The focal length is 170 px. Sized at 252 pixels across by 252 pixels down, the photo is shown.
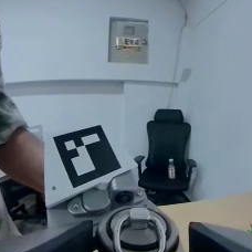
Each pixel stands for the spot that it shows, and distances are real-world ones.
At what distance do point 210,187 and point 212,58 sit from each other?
127.9 cm

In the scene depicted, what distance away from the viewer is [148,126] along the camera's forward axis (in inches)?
80.68

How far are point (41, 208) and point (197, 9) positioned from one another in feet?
9.569

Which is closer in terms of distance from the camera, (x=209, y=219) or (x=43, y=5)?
(x=209, y=219)

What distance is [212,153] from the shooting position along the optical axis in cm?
146.4

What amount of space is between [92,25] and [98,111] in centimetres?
106.6

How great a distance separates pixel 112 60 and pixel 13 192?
178.3 centimetres

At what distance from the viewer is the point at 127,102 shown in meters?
2.083

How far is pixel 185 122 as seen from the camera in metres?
2.018

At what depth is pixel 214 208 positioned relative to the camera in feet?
1.939

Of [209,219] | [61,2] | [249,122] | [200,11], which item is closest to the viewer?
[209,219]

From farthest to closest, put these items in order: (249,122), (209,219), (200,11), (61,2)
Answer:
(61,2), (200,11), (249,122), (209,219)

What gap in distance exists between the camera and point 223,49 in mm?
1300

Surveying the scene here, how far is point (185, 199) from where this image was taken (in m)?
1.921

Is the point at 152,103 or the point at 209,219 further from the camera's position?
the point at 152,103

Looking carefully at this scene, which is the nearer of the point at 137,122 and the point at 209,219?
the point at 209,219

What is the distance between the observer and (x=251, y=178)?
95.9 centimetres

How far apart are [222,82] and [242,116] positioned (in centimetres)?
39.7

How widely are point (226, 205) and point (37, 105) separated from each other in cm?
220.6

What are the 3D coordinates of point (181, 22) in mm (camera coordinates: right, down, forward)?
(703, -1372, 1974)

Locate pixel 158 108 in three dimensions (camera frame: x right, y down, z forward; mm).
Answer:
(414, -224, 2114)

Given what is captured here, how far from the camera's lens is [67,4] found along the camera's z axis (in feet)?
6.018

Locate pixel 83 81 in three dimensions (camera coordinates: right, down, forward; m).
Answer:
(-0.527, -0.557, 2.045)
